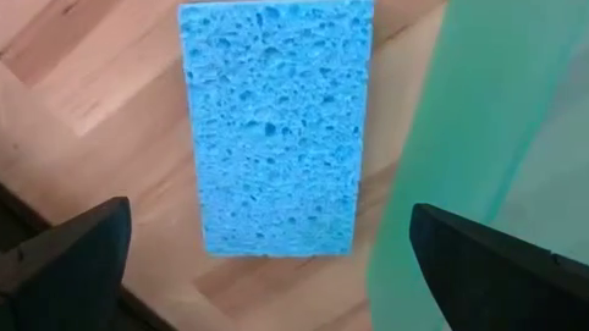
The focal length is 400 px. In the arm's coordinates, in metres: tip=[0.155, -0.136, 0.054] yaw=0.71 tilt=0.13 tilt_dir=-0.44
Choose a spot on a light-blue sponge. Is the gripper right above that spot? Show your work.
Light-blue sponge: at (278, 122)
Spot straight below the gripper: (260, 152)
Gap right in the picture ≈ 0.006 m
Gap up in the picture ≈ 0.012 m
Picture right, in the arm's axes = (cos(yaw), sin(yaw)) = (cos(0.71), sin(0.71)) = (0.758, 0.652)
Picture up, in the arm's axes = (-sin(yaw), cos(yaw)) = (-0.652, 0.758)
Move = gap right · picture right + gap up · picture up = 0.006 · (0.758, 0.652) + 0.012 · (-0.652, 0.758) = (-0.003, 0.013) m
Goal = tip + move = (0.155, -0.136) + (-0.003, 0.013) = (0.152, -0.123) m
Length of the move = √((-0.003)² + 0.013²) = 0.013 m
Lined up (within 0.02 m)? 0.013 < 0.02, so yes
